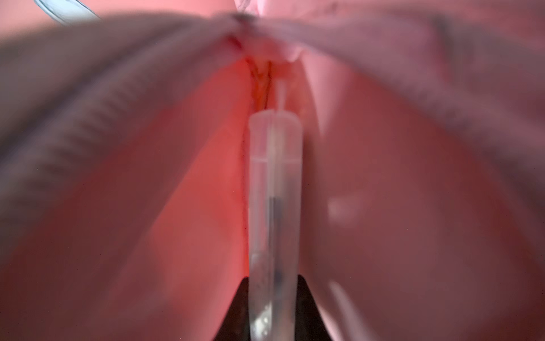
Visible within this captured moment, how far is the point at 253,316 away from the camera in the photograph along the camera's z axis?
84 millimetres

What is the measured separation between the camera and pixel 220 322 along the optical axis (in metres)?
0.18

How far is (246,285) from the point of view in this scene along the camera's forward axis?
0.277 ft

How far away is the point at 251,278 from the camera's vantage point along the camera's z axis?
0.11 metres

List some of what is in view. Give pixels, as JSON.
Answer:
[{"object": "clear pen", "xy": [276, 176]}]

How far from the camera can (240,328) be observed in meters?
0.07
